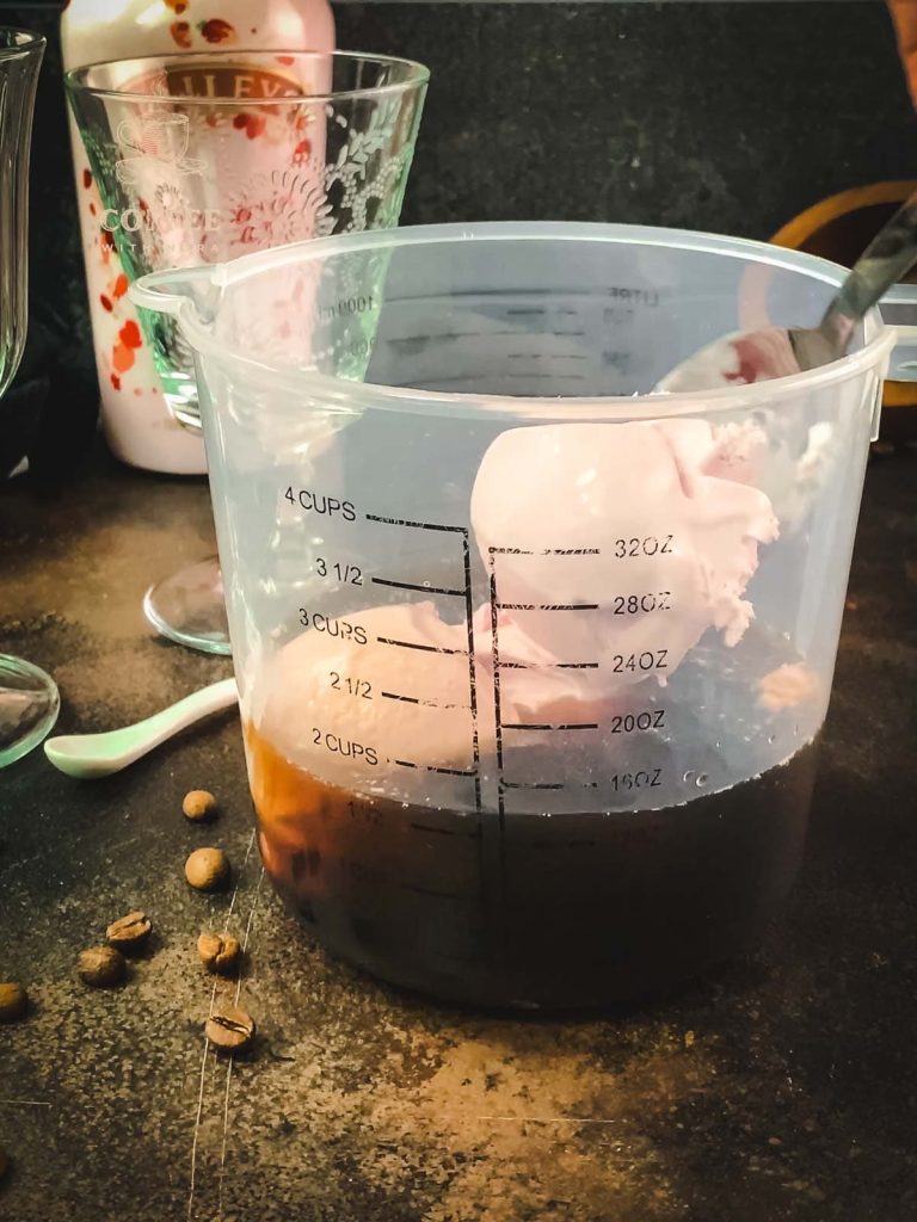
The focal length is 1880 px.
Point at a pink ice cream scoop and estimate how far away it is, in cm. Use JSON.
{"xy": [617, 545], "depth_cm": 31.7}
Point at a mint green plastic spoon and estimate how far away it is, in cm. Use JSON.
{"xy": [137, 735], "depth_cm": 42.9}
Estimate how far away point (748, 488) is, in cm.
32.5
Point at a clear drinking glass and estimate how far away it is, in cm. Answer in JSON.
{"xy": [238, 198], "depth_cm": 45.9}
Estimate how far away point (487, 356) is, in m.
0.423
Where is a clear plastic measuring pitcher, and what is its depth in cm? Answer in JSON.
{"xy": [527, 591], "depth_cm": 32.1}
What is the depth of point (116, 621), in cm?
49.9
